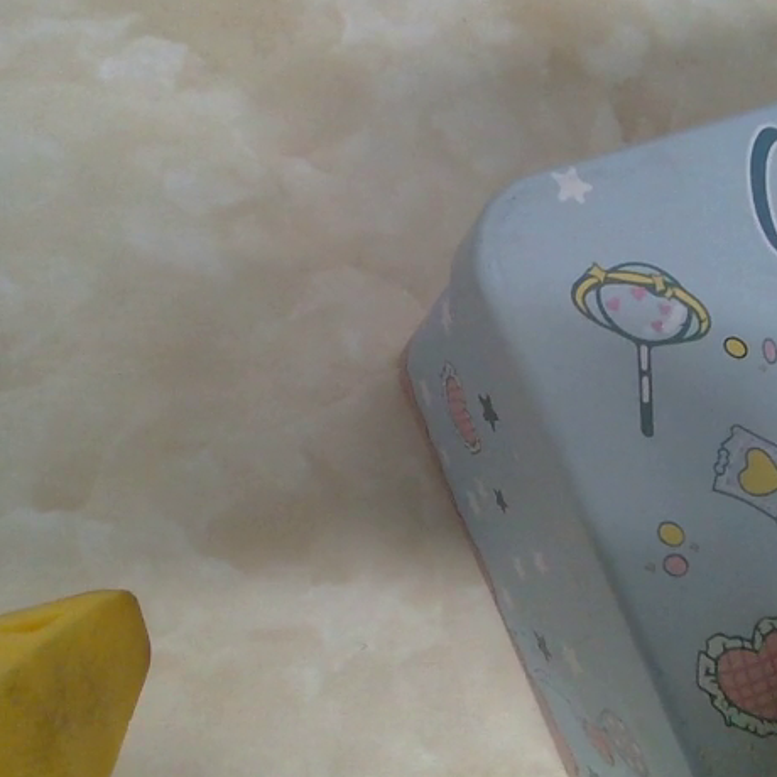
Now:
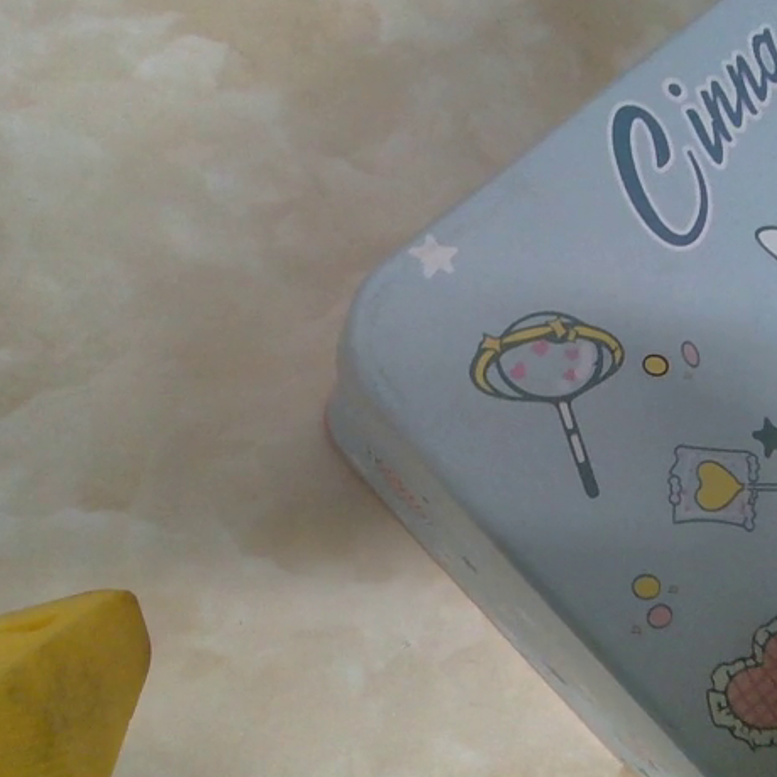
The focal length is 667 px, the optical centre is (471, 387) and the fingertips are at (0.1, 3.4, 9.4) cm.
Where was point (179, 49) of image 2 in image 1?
[138, 51]
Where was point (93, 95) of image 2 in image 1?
[52, 96]
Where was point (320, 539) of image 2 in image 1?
[277, 540]
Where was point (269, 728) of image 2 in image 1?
[224, 730]
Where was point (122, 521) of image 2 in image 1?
[77, 521]
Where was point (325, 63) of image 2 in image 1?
[286, 62]
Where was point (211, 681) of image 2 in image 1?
[167, 682]
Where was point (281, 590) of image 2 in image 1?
[237, 591]
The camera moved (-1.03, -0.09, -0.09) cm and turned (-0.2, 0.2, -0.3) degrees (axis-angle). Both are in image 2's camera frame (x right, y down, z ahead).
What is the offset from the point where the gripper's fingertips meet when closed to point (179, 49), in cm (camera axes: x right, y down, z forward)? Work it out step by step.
Same point in image 1: (138, 51)
Lens distortion: small
Corrected for the turn = (138, 51) rotated by (0.2, -0.2, 0.3) degrees = (136, 46)
Disparity in x = 136 − 179 = -43 px
Pixels from centre = 136 − 471 = -335 px
Depth = (focal length × move right − pixels from centre × move ahead) ÷ disparity = (667 × (-1.03) − (-335) × (-0.09)) ÷ (-43) = (-687.01 − 30.15) ÷ (-43) = -717.16 ÷ (-43) = 16.7 cm
Right of the camera ≈ -7.4 cm
Down from the camera ≈ -8.6 cm
From the fingertips = (right, down, depth) − fingertips = (-7.4, -8.6, 16.7) − (0.1, 3.4, 9.4) = (-7.5, -12.0, 7.3) cm
Is that point where the fingertips would close? no
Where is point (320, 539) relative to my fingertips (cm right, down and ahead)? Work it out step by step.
Same point in image 1: (277, 540)
Lens distortion: small
Corrected for the turn = (277, 540) rotated by (0.2, -0.2, 0.3) degrees = (274, 537)
Disparity in x = 274 − 320 = -46 px
Pixels from centre = 274 − 471 = -197 px
Depth = (focal length × move right − pixels from centre × move ahead) ÷ disparity = (667 × (-1.03) − (-197) × (-0.09)) ÷ (-46) = (-687.01 − 17.73) ÷ (-46) = -704.74 ÷ (-46) = 15.3 cm
Right of the camera = (x − centre x) × depth ÷ focal length = (320 − 471) × 15.3 ÷ 667 = -3.5 cm
Down from the camera = (y − centre y) × depth ÷ focal length = (539 − 387) × 15.3 ÷ 667 = 3.5 cm
From the fingertips = (right, down, depth) − fingertips = (-3.5, 3.5, 15.3) − (0.1, 3.4, 9.4) = (-3.6, 0.1, 5.9) cm
Is that point where the fingertips would close? no
